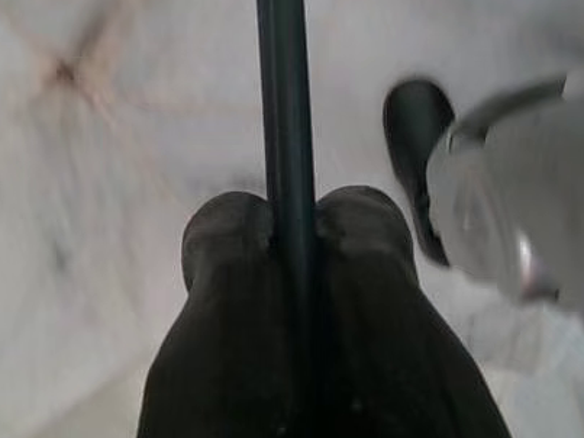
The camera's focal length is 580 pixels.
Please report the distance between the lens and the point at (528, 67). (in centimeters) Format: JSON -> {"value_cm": 59.4}
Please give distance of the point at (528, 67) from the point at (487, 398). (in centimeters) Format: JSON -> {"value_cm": 59.0}
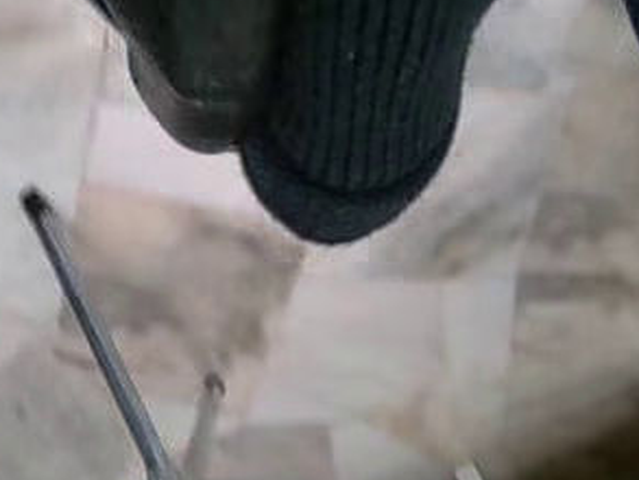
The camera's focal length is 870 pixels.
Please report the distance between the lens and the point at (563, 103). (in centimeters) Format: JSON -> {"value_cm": 112.7}
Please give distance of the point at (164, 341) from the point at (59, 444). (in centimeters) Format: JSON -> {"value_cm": 24.5}
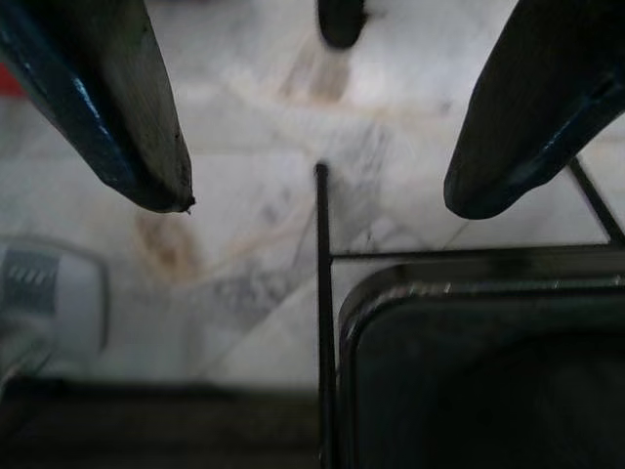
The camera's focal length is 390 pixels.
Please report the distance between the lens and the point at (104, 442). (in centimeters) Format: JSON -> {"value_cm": 77.6}
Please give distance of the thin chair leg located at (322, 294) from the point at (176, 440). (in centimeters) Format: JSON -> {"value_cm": 49.5}
